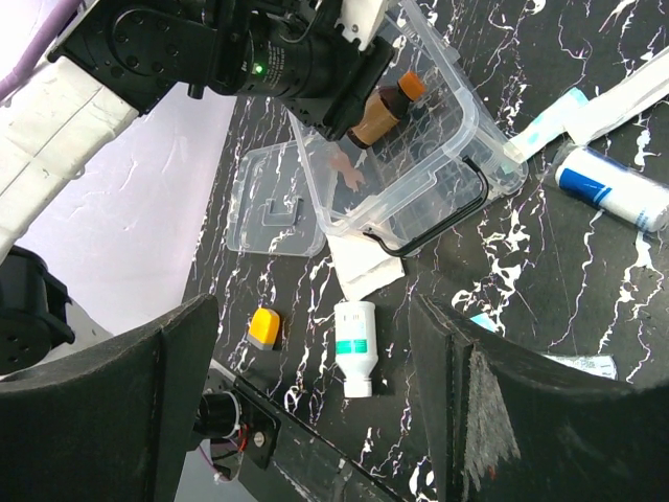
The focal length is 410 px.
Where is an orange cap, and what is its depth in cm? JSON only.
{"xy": [410, 83], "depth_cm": 45.6}
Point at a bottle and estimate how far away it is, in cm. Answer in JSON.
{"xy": [387, 109], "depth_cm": 46.8}
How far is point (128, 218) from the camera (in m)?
0.746
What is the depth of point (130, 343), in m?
0.093
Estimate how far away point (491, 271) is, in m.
0.384
